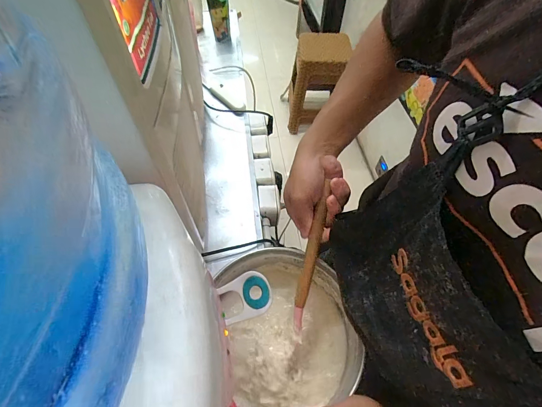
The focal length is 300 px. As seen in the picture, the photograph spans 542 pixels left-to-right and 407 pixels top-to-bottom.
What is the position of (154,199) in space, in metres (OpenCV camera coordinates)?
(-0.101, -0.004, 0.263)

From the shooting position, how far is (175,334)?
0.628 ft

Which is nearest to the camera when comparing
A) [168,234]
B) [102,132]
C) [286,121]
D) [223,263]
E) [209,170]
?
[168,234]

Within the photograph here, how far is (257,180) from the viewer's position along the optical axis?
2.381ft

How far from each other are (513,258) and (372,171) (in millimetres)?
1616

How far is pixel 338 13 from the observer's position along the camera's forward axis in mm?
1679

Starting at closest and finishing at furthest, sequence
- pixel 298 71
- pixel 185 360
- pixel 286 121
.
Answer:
pixel 185 360 → pixel 298 71 → pixel 286 121

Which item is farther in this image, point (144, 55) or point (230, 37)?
point (230, 37)

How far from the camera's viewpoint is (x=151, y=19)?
1.007 feet

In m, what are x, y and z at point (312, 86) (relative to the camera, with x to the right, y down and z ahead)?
(0.248, -0.697, 1.813)

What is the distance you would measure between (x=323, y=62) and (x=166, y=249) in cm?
166.4

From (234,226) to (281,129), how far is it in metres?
1.49

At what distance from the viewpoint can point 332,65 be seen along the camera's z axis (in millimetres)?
1682

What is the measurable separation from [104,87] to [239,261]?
12.02 inches

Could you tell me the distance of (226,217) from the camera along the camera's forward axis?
2.168ft

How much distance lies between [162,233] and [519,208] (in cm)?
24.4

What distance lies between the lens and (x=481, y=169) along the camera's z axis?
20.3 cm

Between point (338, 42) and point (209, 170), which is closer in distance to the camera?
point (209, 170)

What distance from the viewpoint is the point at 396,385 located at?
33.4 centimetres

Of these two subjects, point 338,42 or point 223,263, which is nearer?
point 223,263

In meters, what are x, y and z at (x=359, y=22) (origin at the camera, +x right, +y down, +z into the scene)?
(0.492, -1.002, 1.679)

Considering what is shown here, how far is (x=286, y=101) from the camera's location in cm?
212.0

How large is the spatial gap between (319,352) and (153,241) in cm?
34.2
